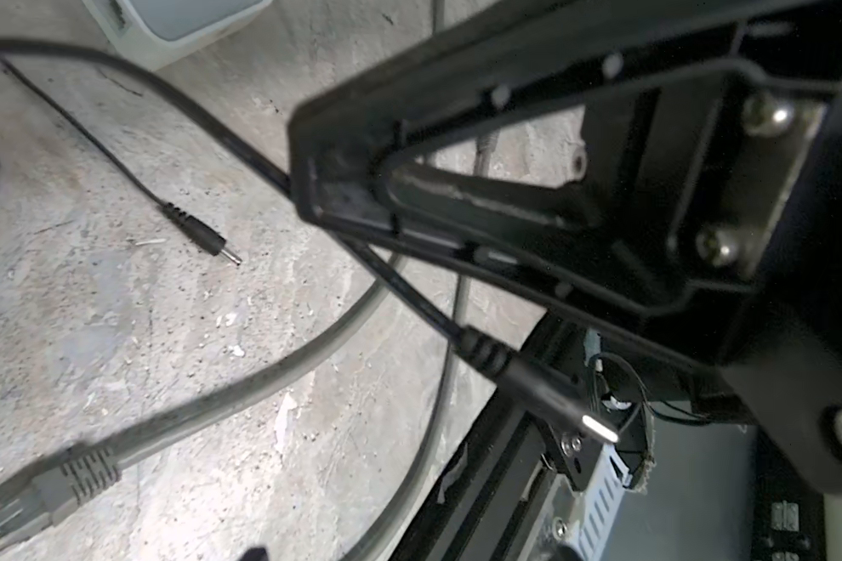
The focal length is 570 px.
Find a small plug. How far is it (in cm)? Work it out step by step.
Position in the image: (190, 225)
Edges: (161, 205), (241, 263)
Apparent size = sqrt((241 - 161)^2 + (263 - 205)^2) = 99 px
Real size ≈ 3.7 cm
Depth = focal length * real size / apparent size = 570 * 3.7 / 99 = 21.3 cm
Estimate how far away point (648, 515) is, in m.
0.457
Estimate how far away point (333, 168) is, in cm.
8.4
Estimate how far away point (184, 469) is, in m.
0.212
